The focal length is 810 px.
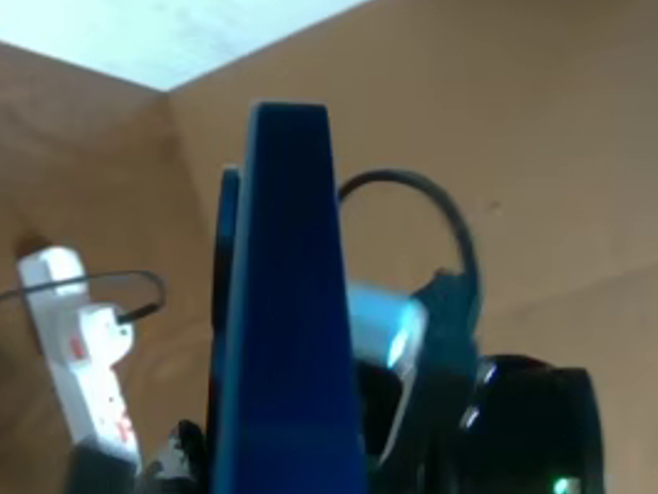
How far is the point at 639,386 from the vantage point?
0.937m

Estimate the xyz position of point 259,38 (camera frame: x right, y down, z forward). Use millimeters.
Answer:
(-88, -260, 990)

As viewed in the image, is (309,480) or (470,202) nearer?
(309,480)

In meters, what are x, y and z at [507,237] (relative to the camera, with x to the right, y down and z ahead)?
(0.206, -0.013, 0.966)

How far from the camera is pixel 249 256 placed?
3.36 inches

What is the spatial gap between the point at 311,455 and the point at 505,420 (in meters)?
0.237

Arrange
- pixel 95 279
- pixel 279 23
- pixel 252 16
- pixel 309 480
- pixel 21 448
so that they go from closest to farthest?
pixel 309 480
pixel 21 448
pixel 95 279
pixel 252 16
pixel 279 23

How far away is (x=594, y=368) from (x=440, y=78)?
378 millimetres

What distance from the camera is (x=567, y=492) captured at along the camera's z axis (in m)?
0.288

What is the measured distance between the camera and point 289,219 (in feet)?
0.297

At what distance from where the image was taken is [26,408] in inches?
23.84

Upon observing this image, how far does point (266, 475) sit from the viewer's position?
0.067 meters

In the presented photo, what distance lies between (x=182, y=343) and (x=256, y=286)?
0.841 meters

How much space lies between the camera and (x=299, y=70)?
1023 millimetres

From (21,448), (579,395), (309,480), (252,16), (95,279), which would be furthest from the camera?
(252,16)

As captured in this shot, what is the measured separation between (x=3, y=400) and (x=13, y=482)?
0.195 ft

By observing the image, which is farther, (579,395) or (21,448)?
(21,448)

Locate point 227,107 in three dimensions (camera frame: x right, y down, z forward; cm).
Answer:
(-13.7, -18.5, 105.7)

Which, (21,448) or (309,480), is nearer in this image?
(309,480)

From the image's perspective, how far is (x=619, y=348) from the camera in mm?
941

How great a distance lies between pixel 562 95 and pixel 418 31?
0.184 metres

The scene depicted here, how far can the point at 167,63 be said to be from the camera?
96.5 centimetres

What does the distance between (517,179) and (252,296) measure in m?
0.908
